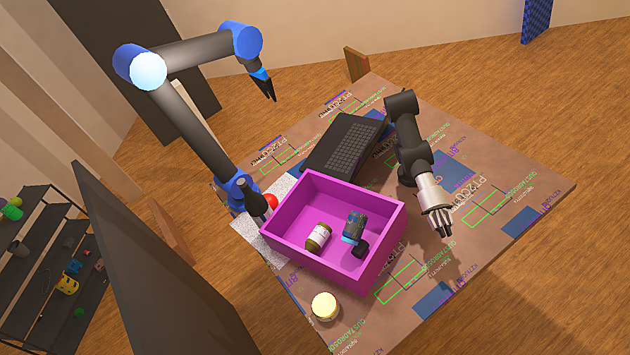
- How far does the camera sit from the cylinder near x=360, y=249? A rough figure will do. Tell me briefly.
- Roughly 132cm from the viewpoint.
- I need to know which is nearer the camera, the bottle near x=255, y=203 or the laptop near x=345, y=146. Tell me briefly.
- the bottle
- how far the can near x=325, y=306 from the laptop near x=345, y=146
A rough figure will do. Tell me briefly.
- Just about 69cm.
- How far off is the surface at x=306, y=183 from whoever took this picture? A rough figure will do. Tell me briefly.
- Depth: 151cm.
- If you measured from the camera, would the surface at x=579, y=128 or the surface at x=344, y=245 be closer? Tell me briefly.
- Looks like the surface at x=344, y=245.
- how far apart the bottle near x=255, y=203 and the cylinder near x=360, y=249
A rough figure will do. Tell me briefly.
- Straight line: 38cm.
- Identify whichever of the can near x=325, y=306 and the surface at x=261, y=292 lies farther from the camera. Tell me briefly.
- It would be the surface at x=261, y=292.
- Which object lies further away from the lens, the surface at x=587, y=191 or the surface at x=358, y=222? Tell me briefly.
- The surface at x=587, y=191 is farther.
